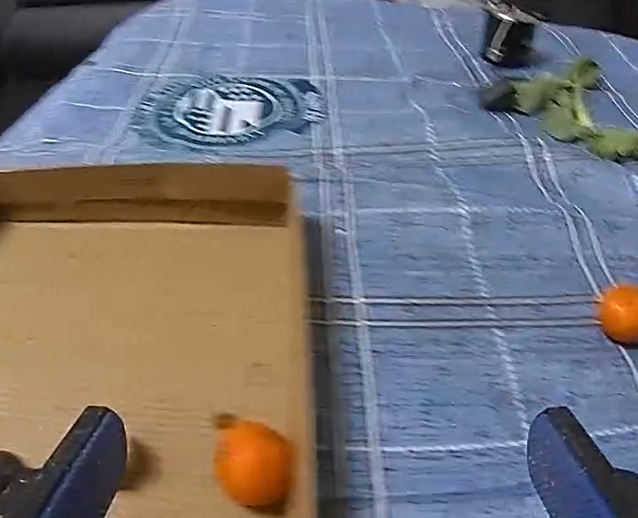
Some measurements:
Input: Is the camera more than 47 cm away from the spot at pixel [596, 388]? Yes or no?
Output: No.
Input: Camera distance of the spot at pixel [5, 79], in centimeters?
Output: About 132.3 cm.
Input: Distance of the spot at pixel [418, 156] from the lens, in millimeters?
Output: About 393 mm.
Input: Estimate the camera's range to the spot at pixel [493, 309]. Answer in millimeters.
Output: About 287 mm.
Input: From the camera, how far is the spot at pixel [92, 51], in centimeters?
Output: About 128.0 cm.
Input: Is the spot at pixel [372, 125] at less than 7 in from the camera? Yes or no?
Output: No.
